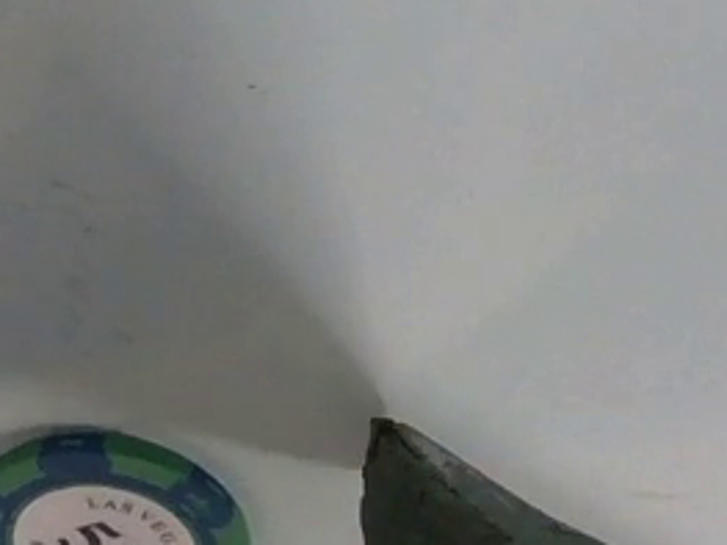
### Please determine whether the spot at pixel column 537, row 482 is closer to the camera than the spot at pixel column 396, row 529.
nope

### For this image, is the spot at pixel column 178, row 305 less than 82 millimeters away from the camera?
nope

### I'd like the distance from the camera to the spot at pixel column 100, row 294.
approximately 139 millimeters

